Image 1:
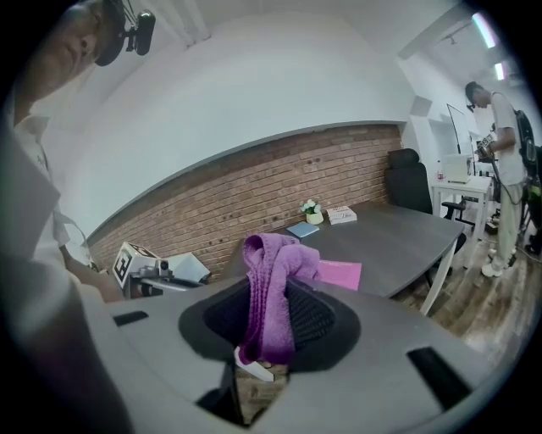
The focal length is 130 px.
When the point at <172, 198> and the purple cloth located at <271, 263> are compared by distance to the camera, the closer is the purple cloth located at <271, 263>.
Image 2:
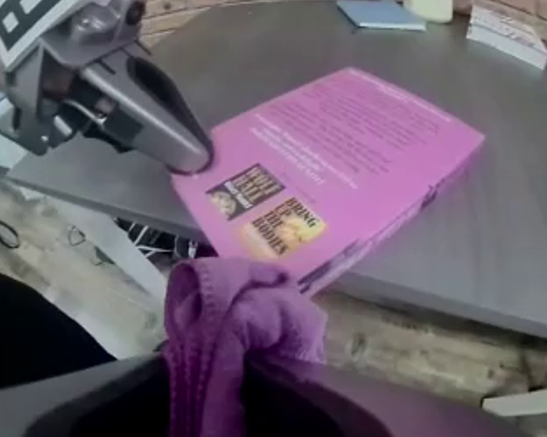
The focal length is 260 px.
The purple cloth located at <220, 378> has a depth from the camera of 82 mm.
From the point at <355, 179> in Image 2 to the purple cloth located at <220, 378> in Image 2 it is 150 mm.
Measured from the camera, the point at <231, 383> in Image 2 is 84 mm away.
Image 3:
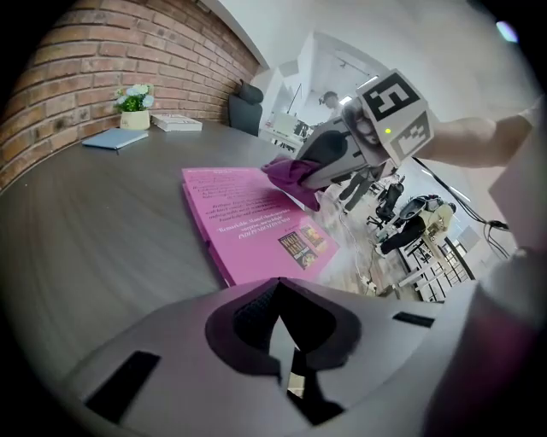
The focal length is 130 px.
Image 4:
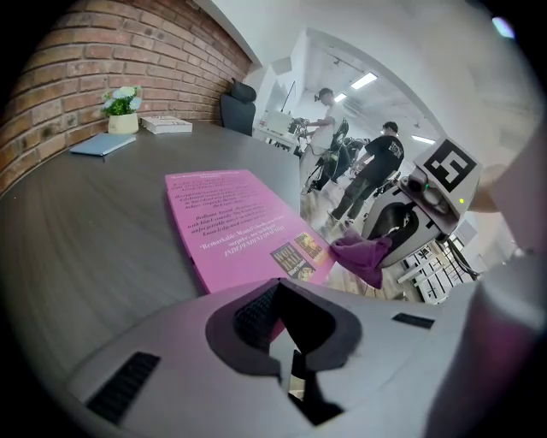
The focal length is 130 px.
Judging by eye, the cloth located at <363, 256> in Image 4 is 133 mm from the camera.
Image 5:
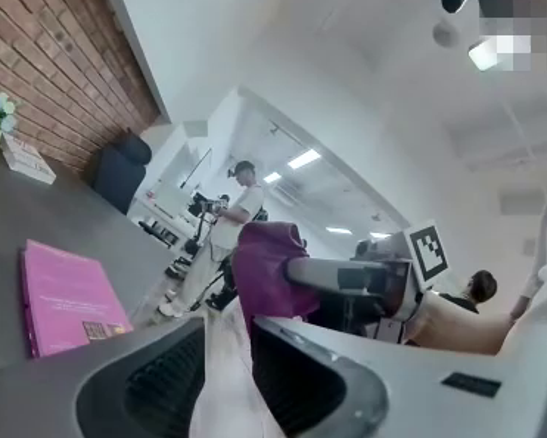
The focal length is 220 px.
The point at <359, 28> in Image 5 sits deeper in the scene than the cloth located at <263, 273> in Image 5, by 1582 mm.
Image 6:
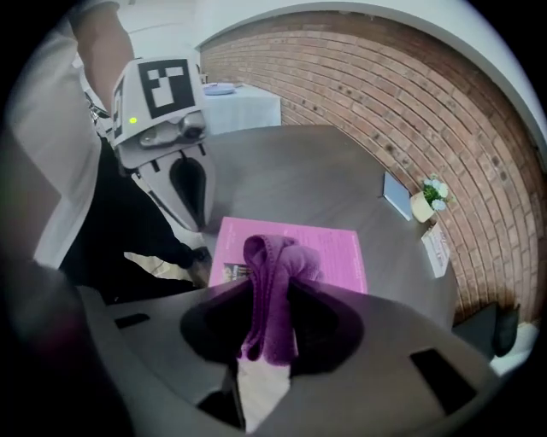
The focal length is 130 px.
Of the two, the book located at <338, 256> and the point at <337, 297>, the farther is the book located at <338, 256>.
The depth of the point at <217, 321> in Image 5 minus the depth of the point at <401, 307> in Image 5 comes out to 2350 mm.
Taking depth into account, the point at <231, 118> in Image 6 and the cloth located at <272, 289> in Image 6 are 1023 mm apart.
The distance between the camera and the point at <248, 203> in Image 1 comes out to 997 mm.
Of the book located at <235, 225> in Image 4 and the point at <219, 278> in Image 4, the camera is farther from the book located at <235, 225> in Image 4.
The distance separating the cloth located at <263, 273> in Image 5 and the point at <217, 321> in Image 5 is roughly 2720 mm.
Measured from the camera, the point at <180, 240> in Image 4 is 131 mm away.
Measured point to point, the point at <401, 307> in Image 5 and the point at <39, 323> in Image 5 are 392 mm apart.
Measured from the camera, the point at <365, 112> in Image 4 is 3067 mm away.
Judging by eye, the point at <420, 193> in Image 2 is 176 mm from the camera.
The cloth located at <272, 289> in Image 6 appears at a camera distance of 87 mm.
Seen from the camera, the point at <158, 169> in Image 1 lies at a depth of 785 mm.
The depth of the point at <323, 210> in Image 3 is 2131 mm.
